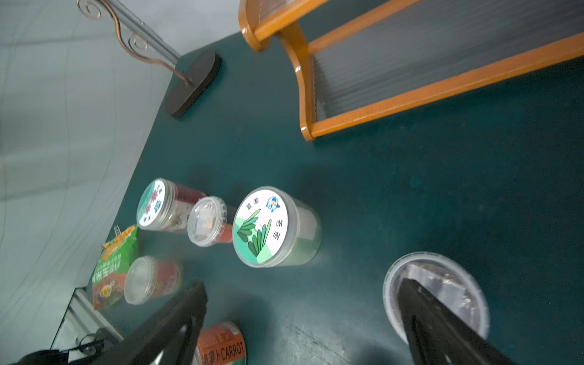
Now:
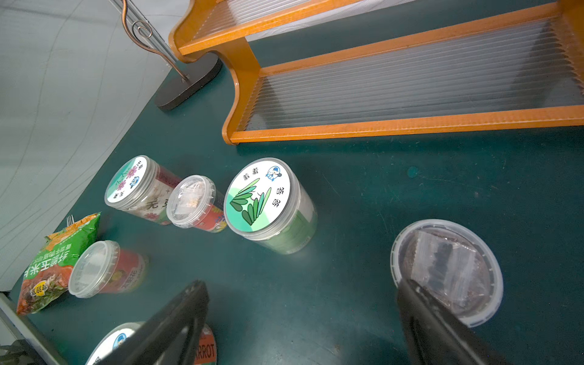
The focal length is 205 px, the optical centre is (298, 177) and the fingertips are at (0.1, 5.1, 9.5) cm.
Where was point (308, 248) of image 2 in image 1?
[315, 260]
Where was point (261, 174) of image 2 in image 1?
[262, 204]
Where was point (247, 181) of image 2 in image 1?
[250, 211]
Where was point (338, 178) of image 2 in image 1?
[341, 188]
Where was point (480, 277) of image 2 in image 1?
[468, 313]
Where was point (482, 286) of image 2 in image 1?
[470, 320]
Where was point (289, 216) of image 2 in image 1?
[289, 245]
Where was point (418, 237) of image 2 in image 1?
[409, 271]
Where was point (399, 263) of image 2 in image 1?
[391, 293]
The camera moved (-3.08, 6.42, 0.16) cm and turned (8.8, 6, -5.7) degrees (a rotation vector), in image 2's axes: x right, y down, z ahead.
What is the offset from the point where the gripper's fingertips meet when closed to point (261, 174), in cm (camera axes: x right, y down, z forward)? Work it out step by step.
In image 1: (262, 204)
Lens distortion: small
Without the rotation = (262, 204) rotated by (-8.8, -6, 5.7) degrees = (234, 233)
Disparity in y = 233 - 174 = 59 px
Pixels from centre = 233 - 177 = 56 px
Depth = (focal length * move down - pixels from centre * move ahead) / disparity = (205 * 6.42 - 56 * 0.16) / 59 = (1316.1 - 8.96) / 59 = 1307.14 / 59 = 22.2 cm
Right of the camera = (x - centre x) * depth / focal length = (261 - 298) * 22.2 / 205 = -4.0 cm
Down from the camera = (y - centre y) * depth / focal length = (174 - 177) * 22.2 / 205 = -0.3 cm
From the fingertips = (right, down, depth) - fingertips = (-4.0, -0.3, 22.2) - (0.1, 5.1, 9.5) = (-4.1, -5.4, 12.7) cm
If I closed now, would that point be between the fingertips? no
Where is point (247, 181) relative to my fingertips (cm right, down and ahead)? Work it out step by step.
In image 1: (250, 211)
Lens distortion: small
Without the rotation = (250, 211) rotated by (-8.8, -6, 5.7) degrees = (219, 240)
Disparity in y = 240 - 181 = 59 px
Pixels from centre = 240 - 177 = 63 px
Depth = (focal length * move down - pixels from centre * move ahead) / disparity = (205 * 6.42 - 63 * 0.16) / 59 = (1316.1 - 10.08) / 59 = 1306.02 / 59 = 22.1 cm
Right of the camera = (x - centre x) * depth / focal length = (247 - 298) * 22.1 / 205 = -5.5 cm
Down from the camera = (y - centre y) * depth / focal length = (181 - 177) * 22.1 / 205 = 0.4 cm
From the fingertips = (right, down, depth) - fingertips = (-5.5, 0.4, 22.1) - (0.1, 5.1, 9.5) = (-5.6, -4.7, 12.6) cm
If I closed now, would that point be between the fingertips? no
